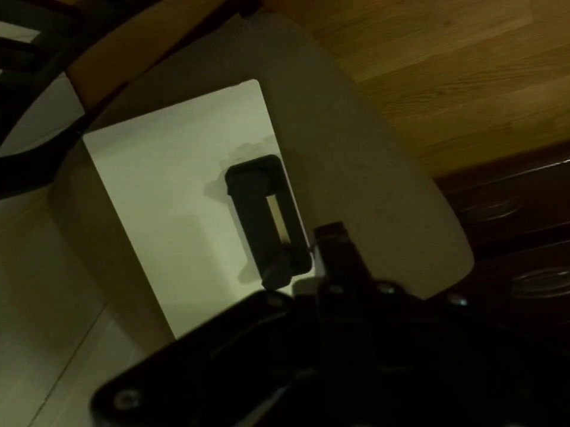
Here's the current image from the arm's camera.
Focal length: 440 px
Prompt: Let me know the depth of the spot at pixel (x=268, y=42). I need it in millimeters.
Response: Around 421 mm

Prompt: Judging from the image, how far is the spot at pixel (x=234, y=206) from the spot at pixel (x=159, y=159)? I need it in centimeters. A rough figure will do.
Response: Around 9 cm

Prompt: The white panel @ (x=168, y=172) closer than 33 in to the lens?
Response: Yes

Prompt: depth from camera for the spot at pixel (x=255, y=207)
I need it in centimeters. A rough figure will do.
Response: Around 45 cm

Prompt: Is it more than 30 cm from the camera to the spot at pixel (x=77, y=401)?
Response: Yes

